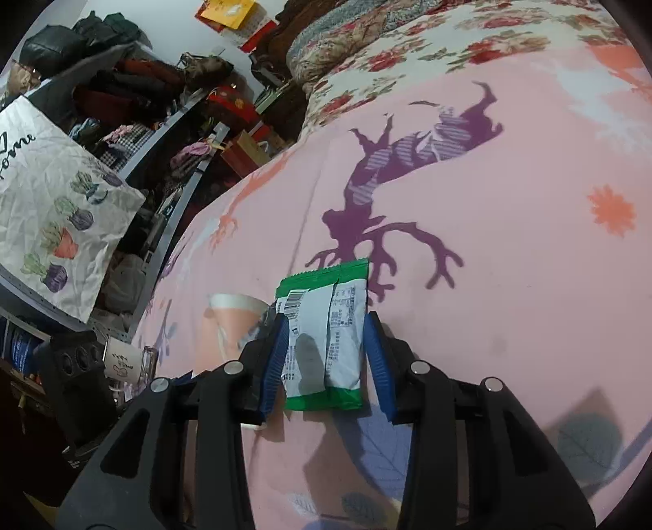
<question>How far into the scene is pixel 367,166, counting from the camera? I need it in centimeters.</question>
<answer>20.6 cm</answer>
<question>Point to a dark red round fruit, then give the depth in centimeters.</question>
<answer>dark red round fruit not visible</answer>
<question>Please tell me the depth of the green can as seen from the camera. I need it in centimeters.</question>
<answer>no green can in view</answer>
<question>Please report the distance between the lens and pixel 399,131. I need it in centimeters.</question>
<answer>20.7 cm</answer>
